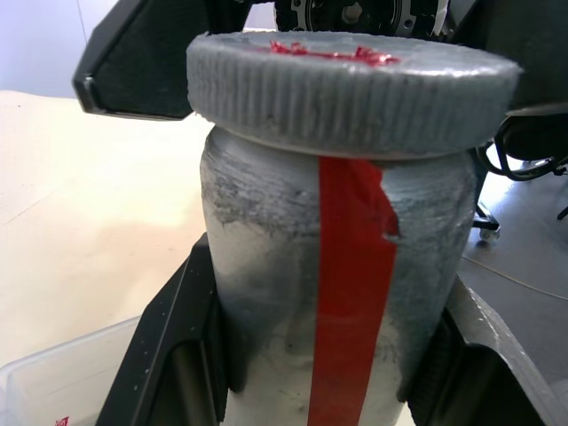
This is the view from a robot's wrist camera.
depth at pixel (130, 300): 0.25m.
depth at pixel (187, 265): 0.07m.
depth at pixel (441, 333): 0.06m.
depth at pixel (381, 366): 0.06m.
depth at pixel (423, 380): 0.07m.
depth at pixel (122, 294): 0.26m.
